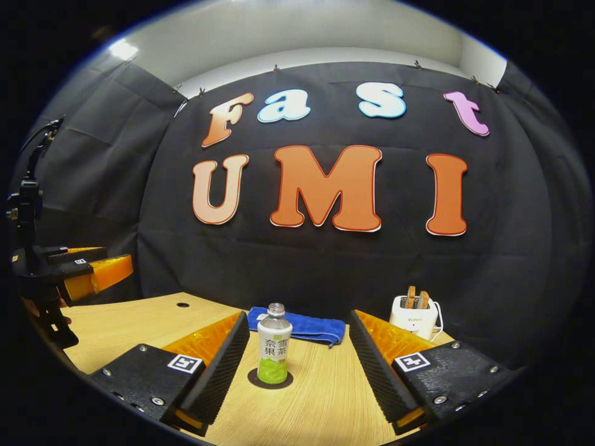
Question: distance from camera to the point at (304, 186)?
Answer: ~58.9 cm

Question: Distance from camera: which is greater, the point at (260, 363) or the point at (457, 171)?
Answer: The point at (457, 171)

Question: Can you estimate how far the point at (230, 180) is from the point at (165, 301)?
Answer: ~58.1 cm

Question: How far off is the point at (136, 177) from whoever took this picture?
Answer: ~75.4 cm

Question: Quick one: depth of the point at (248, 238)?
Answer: ~63.5 cm

